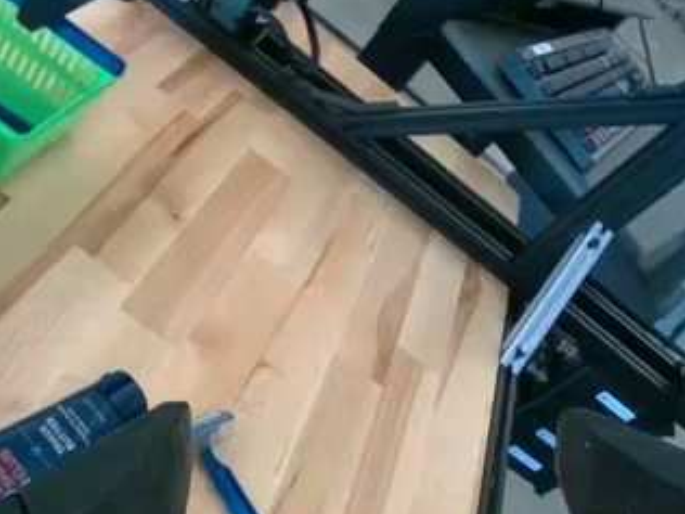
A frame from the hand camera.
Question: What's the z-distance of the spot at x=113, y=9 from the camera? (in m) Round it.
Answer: It's about 0.59 metres away.

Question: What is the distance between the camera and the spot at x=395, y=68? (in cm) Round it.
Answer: 88 centimetres from the camera.

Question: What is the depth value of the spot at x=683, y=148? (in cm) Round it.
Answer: 56 centimetres from the camera.

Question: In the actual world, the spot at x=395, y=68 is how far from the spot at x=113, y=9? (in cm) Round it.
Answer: Somewhere around 39 centimetres.

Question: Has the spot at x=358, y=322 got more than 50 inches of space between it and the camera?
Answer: No

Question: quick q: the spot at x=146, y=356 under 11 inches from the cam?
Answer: No

